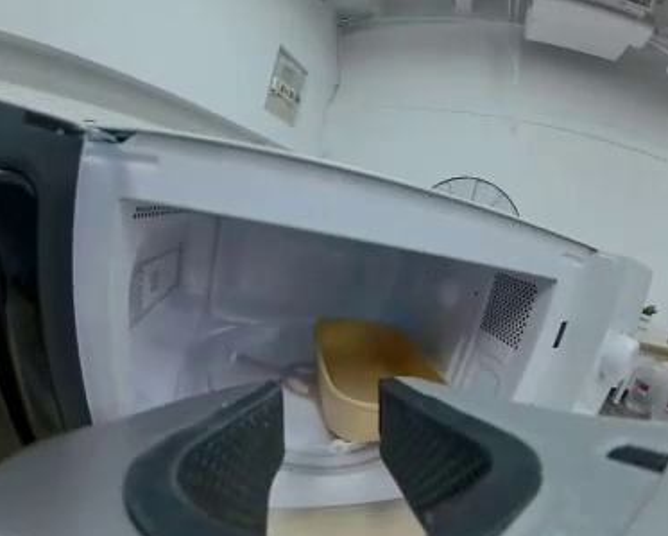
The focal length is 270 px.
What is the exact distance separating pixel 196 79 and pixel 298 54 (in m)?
1.113

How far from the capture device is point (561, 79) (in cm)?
164.7

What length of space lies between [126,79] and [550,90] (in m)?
3.139

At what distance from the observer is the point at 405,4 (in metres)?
1.962

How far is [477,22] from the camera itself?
5.824 ft

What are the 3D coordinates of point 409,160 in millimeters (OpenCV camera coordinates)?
(708, -1007, 2361)

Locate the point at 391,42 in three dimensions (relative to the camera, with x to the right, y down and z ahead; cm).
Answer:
(59.4, -232.2, 222.3)

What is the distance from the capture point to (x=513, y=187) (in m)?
2.022

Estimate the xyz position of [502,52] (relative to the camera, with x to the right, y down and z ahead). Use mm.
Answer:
(1566, -1969, 1813)

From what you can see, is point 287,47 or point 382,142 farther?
point 382,142

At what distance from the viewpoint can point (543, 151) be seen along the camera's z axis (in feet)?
6.096

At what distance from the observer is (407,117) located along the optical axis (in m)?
2.303

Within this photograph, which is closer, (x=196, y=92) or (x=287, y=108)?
(x=196, y=92)

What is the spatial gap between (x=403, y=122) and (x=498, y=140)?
0.893m

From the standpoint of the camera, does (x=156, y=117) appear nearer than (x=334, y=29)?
Yes

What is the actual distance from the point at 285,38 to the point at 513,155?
85.04 inches

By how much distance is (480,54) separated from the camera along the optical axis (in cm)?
190.2

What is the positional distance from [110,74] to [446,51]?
8.920ft

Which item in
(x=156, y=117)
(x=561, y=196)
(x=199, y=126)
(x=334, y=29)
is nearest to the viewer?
(x=156, y=117)

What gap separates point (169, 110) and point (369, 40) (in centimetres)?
224.8

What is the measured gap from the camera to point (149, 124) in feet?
4.109

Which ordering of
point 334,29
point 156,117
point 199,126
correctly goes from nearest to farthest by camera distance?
point 156,117 → point 199,126 → point 334,29

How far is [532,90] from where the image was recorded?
5.852ft
